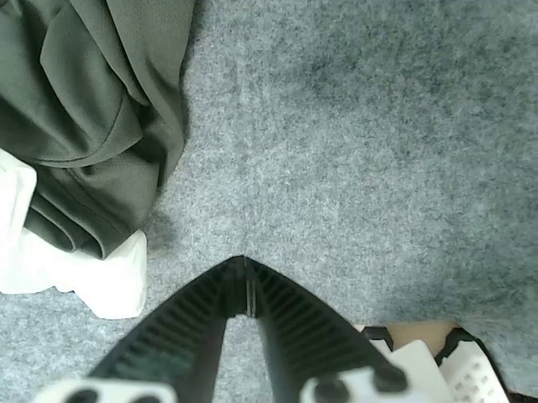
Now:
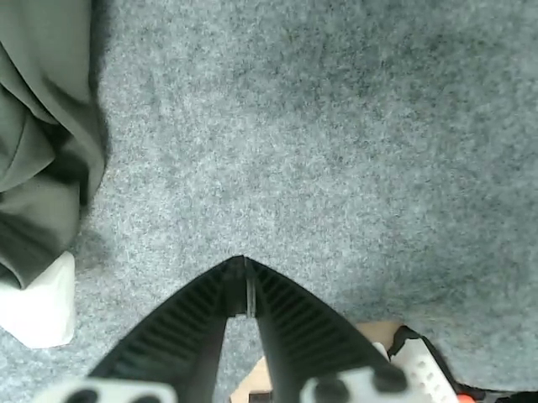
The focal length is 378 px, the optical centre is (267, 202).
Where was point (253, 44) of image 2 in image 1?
[334, 39]
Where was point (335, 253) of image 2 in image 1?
[396, 248]
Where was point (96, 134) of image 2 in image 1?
[180, 118]
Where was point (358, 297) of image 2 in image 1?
[415, 293]
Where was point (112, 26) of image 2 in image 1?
[204, 18]
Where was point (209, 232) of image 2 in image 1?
[274, 220]
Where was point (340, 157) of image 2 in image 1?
[408, 151]
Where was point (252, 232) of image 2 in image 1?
[316, 222]
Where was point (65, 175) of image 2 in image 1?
[147, 156]
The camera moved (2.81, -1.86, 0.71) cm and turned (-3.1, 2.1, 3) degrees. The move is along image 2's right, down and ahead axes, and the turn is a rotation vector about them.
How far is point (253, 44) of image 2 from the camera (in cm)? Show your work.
In image 1: (334, 39)
Lens distortion: small
With the camera's turn undone = (334, 39) rotated by (3.1, -2.1, -3) degrees = (312, 12)
Shift in x = 312 − 253 = 59 px
Pixels from centre = 312 − 267 = 45 px
Depth = (focal length × move right − pixels from centre × move ahead) ÷ shift = (378 × 2.81 − 45 × 0.71) ÷ 59 = (1062.18 − 31.95) ÷ 59 = 1030.23 ÷ 59 = 17.5 cm
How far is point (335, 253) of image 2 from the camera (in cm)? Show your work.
In image 1: (396, 248)
Lens distortion: small
With the camera's turn undone = (396, 248) rotated by (3.1, -2.1, -3) degrees = (382, 221)
Shift in x = 382 − 335 = 47 px
Pixels from centre = 382 − 267 = 115 px
Depth = (focal length × move right − pixels from centre × move ahead) ÷ shift = (378 × 2.81 − 115 × 0.71) ÷ 47 = (1062.18 − 81.65) ÷ 47 = 980.53 ÷ 47 = 20.9 cm
